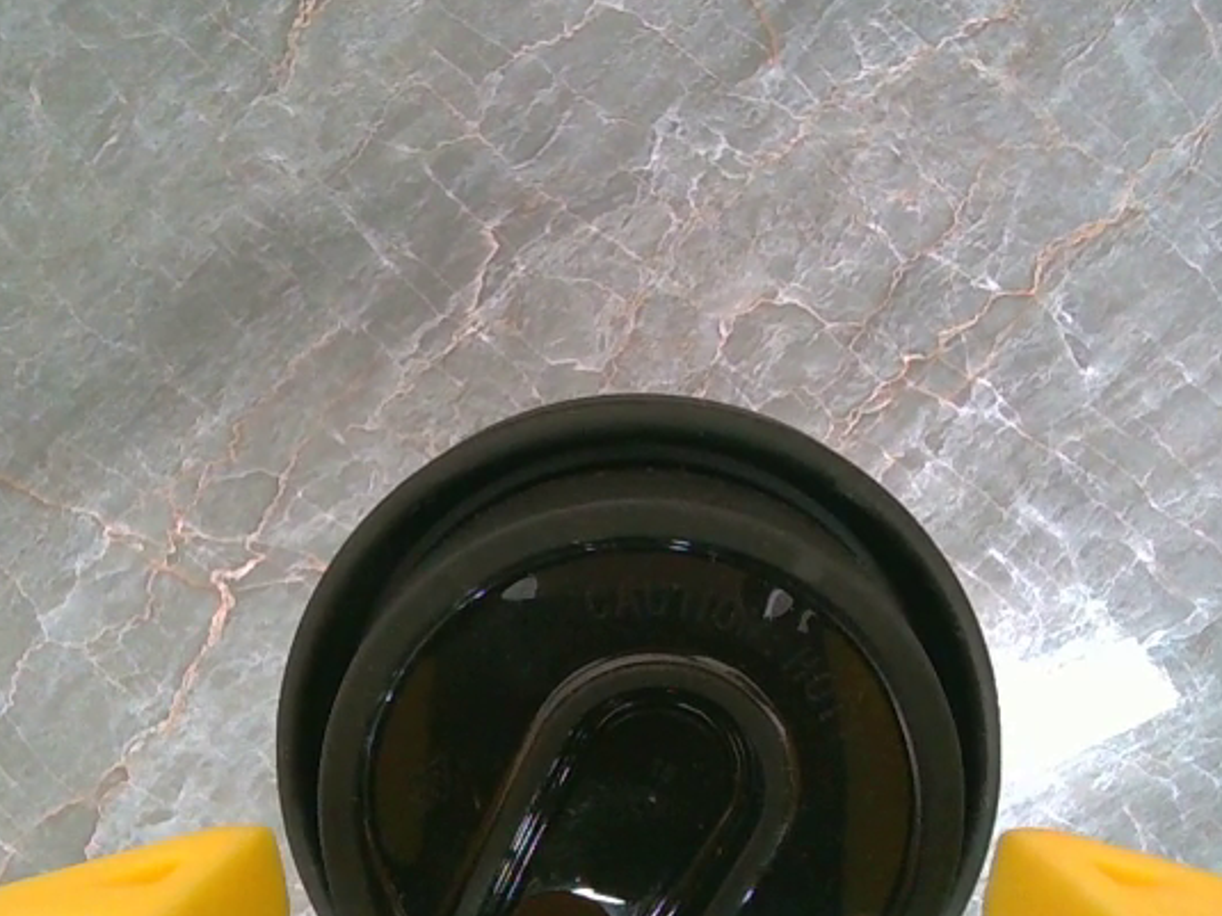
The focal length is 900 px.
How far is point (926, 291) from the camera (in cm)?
21.1
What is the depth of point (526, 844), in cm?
10.0
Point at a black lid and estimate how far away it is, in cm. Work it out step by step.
Pixel: (640, 718)
Opposite edges: (279, 740), (997, 740)
Size in pixels = 997 − 279 = 718 px
Physical size ≈ 8.6 cm
Depth = focal length × physical size ÷ size in pixels = 900 × 8.6 ÷ 718 = 10.8 cm
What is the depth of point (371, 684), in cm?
9.5
